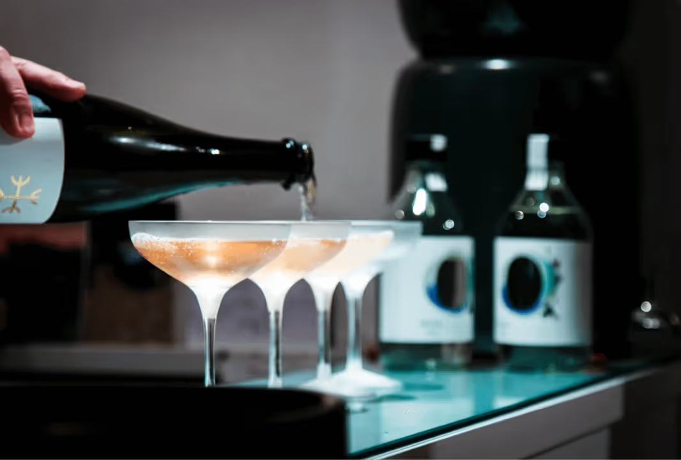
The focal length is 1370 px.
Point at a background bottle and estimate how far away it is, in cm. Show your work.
Pixel: (427, 273)
Opposite edges: (425, 367), (434, 134)
Span in the image = sqrt((434 - 425)^2 + (367 - 134)^2) = 233 px
True span: about 21.7 cm
Distance from the camera = focal length * true span / span in the image = 1370 * 21.7 / 233 = 127.6 cm
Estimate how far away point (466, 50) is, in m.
1.40
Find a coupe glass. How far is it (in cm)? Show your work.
Pixel: (333, 275)
Opposite edges: (306, 386), (367, 223)
Span in the image = sqrt((367 - 306)^2 + (386 - 223)^2) = 174 px
True span: about 14.5 cm
Distance from the camera = focal length * true span / span in the image = 1370 * 14.5 / 174 = 114.2 cm
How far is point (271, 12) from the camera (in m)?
1.65
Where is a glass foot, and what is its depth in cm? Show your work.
Pixel: (355, 384)
Opposite edges: (303, 384), (401, 384)
Span in the image = 401 - 303 = 98 px
True span: about 8.2 cm
Distance from the camera = focal length * true span / span in the image = 1370 * 8.2 / 98 = 114.6 cm
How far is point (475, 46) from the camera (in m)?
1.39
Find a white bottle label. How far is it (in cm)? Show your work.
Pixel: (543, 292)
Opposite edges: (535, 238), (549, 345)
Span in the image = sqrt((549 - 535)^2 + (345 - 238)^2) = 108 px
True span: about 10.0 cm
Distance from the camera = focal length * true span / span in the image = 1370 * 10.0 / 108 = 126.9 cm
